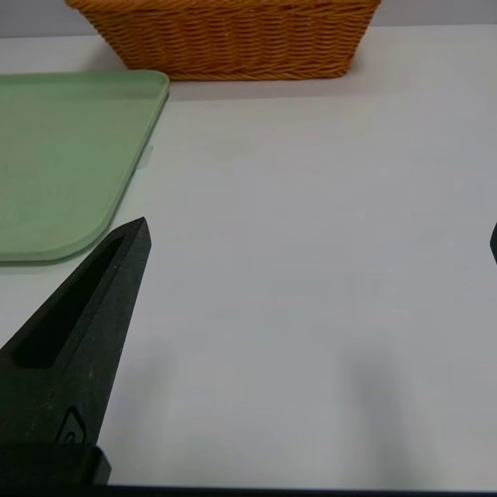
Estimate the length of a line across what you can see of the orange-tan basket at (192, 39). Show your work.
Actual span ≈ 23.9 cm
Edges: (105, 40), (359, 40)
Span in pixels = 359 - 105 = 254 px
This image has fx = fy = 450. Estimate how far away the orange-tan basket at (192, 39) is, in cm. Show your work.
Distance = focal length · actual span / span in pixels = 450 · 23.9 / 254 = 42.3 cm
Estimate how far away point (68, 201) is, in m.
0.306
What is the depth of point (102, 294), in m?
0.089
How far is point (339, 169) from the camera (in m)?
0.329
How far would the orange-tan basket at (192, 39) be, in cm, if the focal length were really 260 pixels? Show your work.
Distance = focal length · actual span / span in pixels = 260 · 23.9 / 254 = 24.5 cm
